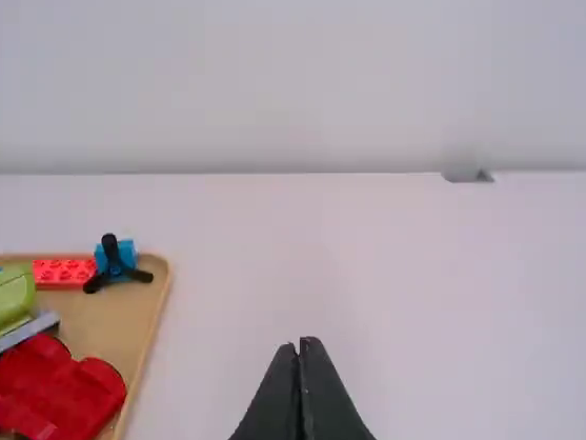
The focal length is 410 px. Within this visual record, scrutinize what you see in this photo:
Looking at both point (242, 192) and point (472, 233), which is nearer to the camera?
point (472, 233)

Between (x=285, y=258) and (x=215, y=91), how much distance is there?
0.254 m

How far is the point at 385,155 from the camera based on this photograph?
1.913 feet

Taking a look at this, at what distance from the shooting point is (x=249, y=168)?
1.929ft

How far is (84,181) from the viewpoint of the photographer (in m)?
0.537

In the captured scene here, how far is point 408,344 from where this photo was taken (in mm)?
325

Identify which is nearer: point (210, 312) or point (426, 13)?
point (210, 312)

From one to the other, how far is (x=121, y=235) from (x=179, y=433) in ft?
0.783

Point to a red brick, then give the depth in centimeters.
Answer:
[62, 273], 37.1 centimeters

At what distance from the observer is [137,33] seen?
0.491 meters

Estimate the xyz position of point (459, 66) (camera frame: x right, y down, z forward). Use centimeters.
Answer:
(21.5, -19.8, 52.2)

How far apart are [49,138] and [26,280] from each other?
0.330 meters

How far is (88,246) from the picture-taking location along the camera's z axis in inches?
16.78

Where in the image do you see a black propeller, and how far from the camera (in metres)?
(117,262), 0.366 metres

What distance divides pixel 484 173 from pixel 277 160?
0.947 ft

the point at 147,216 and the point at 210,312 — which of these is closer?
the point at 210,312

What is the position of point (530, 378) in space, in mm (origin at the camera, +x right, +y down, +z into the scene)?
(176, 117, 300)

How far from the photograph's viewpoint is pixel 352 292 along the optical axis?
0.372 metres

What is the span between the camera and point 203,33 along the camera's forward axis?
49.3 centimetres
